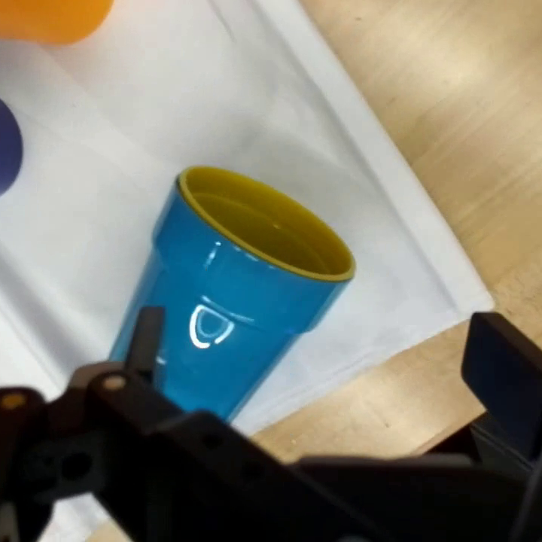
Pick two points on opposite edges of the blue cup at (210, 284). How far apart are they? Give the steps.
Real size ≈ 7.0 cm
Endpoints: (152, 243), (293, 342)
Size in the image = √((293 − 152)² + (342 − 243)²) = 172 px
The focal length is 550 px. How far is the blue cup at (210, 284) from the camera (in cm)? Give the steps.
Depth = focal length × real size / size in the image = 550 × 7.0 / 172 = 22.4 cm
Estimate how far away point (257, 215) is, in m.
0.257
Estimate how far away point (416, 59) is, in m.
0.256
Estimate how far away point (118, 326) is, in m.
0.328
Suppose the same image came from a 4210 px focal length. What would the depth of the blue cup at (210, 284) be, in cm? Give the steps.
Depth = focal length × real size / size in the image = 4210 × 7.0 / 172 = 171.3 cm
